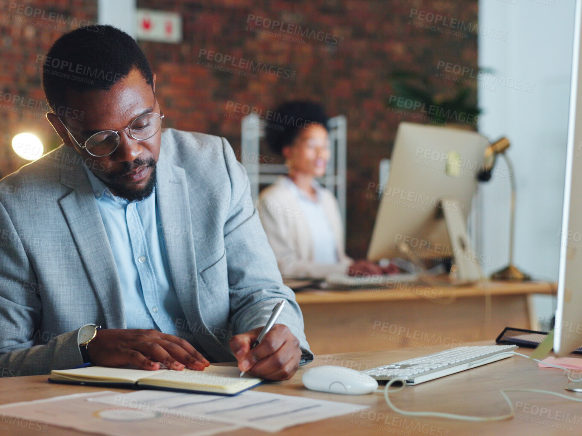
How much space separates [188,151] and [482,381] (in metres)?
0.87

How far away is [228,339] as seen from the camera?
1485 millimetres

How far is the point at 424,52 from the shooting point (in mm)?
5801

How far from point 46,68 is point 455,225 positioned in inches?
64.6

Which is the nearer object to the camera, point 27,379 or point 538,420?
point 538,420

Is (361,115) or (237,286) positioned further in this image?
(361,115)

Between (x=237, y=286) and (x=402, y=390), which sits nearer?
(x=402, y=390)

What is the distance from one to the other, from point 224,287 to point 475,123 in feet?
14.5

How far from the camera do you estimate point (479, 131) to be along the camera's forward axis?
5543 mm

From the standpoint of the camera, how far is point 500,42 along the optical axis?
18.0ft

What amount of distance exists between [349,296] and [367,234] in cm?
320

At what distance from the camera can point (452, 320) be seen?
106 inches

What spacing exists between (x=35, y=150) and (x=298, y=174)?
182cm

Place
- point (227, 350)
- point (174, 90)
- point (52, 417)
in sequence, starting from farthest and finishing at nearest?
1. point (174, 90)
2. point (227, 350)
3. point (52, 417)

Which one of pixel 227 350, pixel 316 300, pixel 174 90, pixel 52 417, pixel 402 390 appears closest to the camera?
pixel 52 417

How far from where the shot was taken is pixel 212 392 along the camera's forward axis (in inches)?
37.0

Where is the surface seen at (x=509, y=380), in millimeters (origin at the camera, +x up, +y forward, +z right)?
(-257, 1074, 345)

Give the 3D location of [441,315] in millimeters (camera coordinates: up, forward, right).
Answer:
(-387, 2675, 593)

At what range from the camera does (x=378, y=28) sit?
570cm

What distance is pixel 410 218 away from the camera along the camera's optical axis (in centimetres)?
242

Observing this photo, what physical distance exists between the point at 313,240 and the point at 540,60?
2.54 m

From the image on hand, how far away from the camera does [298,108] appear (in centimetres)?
423

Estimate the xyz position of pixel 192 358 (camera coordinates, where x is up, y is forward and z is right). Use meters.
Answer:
(-0.24, 1.11, -0.17)
